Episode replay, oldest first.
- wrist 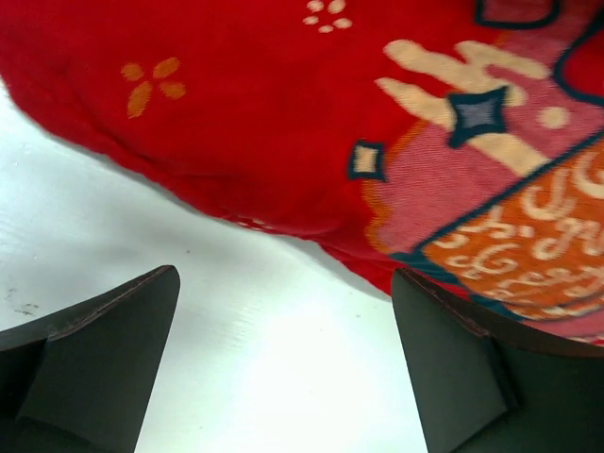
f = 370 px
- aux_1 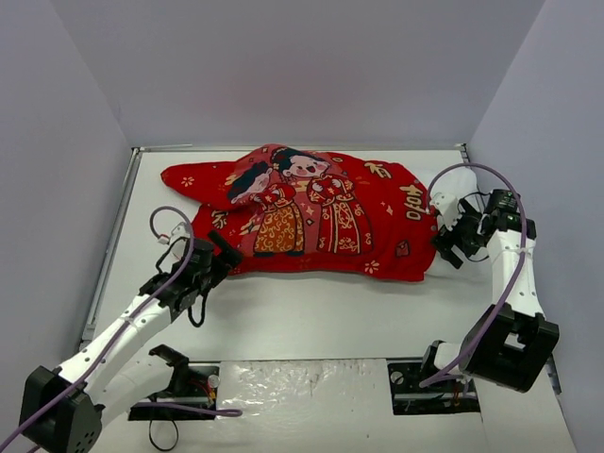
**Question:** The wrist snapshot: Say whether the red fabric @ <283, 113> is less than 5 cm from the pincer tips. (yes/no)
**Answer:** no

